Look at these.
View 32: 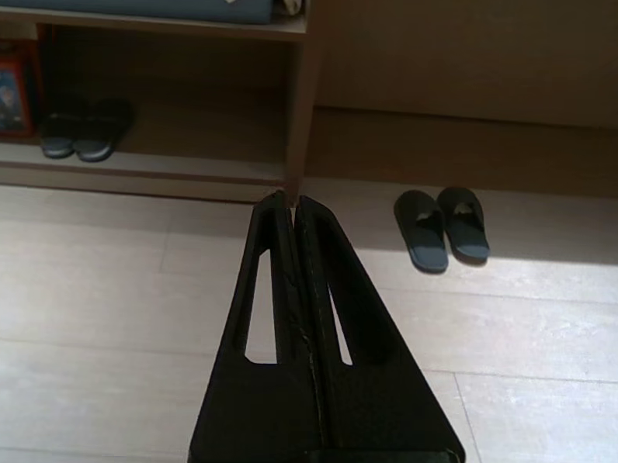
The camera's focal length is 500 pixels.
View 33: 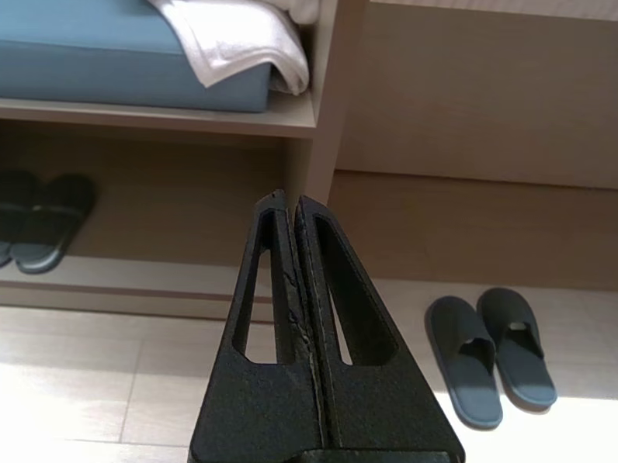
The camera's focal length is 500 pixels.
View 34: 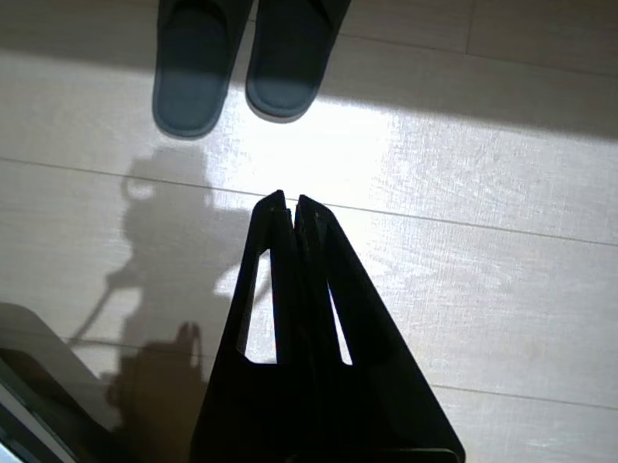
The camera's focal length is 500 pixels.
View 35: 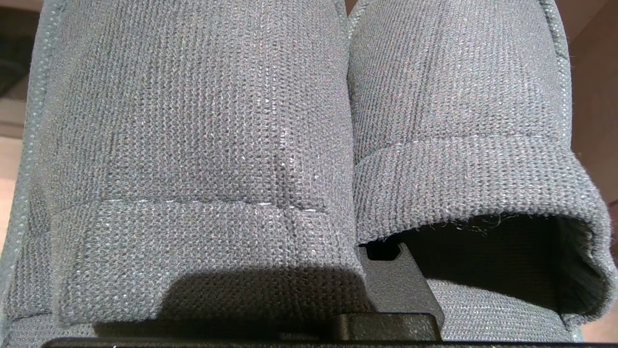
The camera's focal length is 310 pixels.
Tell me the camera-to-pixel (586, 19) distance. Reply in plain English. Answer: Somewhere near 90.1 centimeters.
